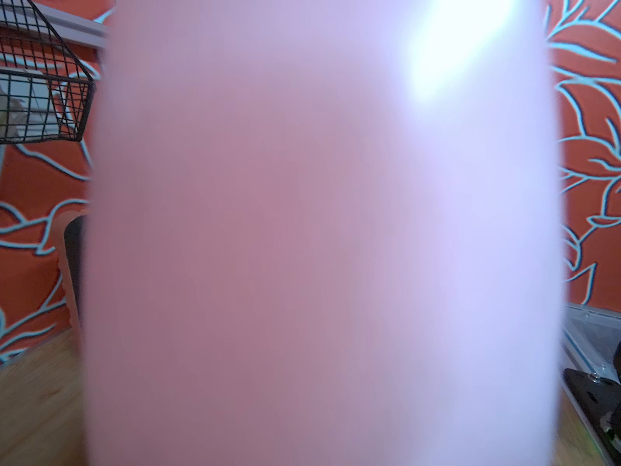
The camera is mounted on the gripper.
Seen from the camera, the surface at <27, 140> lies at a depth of 258 mm.
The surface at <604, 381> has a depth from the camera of 355 mm.
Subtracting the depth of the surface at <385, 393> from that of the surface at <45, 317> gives 350 mm.
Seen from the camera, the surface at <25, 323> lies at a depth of 398 mm.
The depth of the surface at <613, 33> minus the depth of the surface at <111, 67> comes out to 309 mm.
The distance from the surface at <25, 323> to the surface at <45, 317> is 22 mm.
